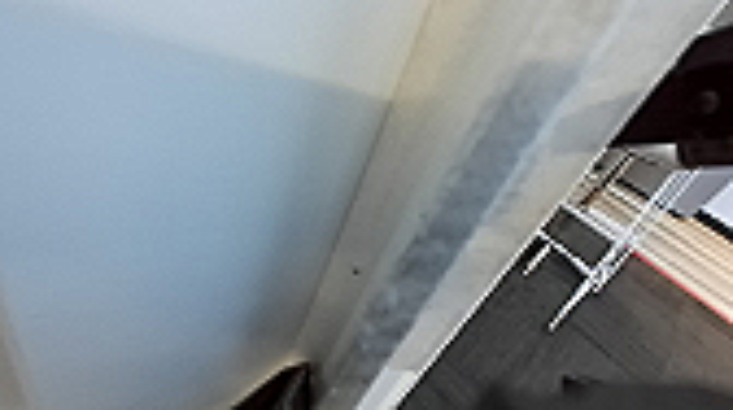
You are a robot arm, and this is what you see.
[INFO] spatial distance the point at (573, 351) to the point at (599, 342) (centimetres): 19
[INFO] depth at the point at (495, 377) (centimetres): 133
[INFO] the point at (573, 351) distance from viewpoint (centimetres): 156
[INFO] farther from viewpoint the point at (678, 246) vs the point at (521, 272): point at (678, 246)
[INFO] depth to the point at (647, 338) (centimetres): 178
